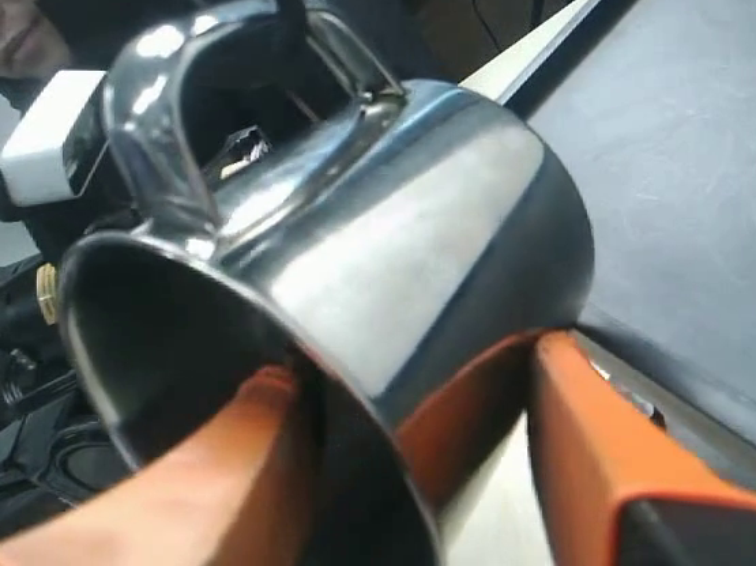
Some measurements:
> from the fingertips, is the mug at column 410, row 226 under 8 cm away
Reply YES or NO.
YES.
